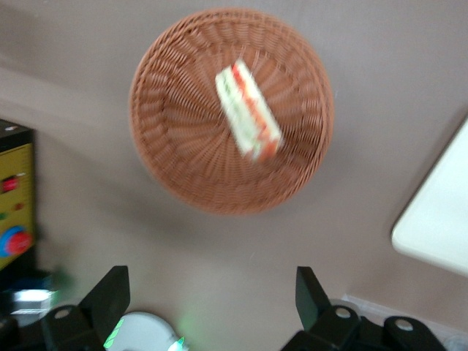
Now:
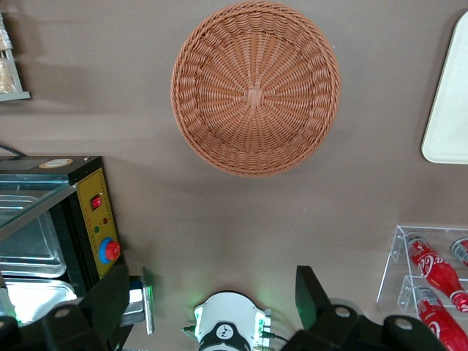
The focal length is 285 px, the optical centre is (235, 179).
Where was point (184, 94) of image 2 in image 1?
[149, 93]
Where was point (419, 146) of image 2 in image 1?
[391, 226]
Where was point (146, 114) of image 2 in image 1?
[101, 99]
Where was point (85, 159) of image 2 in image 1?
[10, 129]
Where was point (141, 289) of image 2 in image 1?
[46, 289]
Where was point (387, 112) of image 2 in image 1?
[370, 182]
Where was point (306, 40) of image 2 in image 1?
[307, 79]
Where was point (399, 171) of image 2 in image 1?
[362, 245]
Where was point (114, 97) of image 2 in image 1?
[65, 66]
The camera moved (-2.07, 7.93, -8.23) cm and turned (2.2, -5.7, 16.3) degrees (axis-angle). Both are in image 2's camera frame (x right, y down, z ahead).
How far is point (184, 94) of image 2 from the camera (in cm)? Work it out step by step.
Same point in image 1: (149, 93)
Lens distortion: small
Corrected for the turn = (149, 93) rotated by (-2.2, 5.7, -16.3) degrees = (161, 129)
Disparity in y = 129 − 94 = 35 px
Pixels from centre = 129 − 179 = -50 px
Depth = (focal length × move down − pixels from centre × move ahead) / disparity = (285 × 7.93 − (-50) × (-8.23)) / 35 = (2260.05 − 411.5) / 35 = 1848.55 / 35 = 52.8 cm
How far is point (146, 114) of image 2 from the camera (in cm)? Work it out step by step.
Same point in image 1: (101, 99)
Lens distortion: small
Corrected for the turn = (101, 99) rotated by (-2.2, 5.7, -16.3) degrees = (120, 148)
Disparity in y = 148 − 114 = 34 px
Pixels from centre = 148 − 179 = -31 px
Depth = (focal length × move down − pixels from centre × move ahead) / disparity = (285 × 7.93 − (-31) × (-8.23)) / 34 = (2260.05 − 255.13) / 34 = 2004.92 / 34 = 59.0 cm
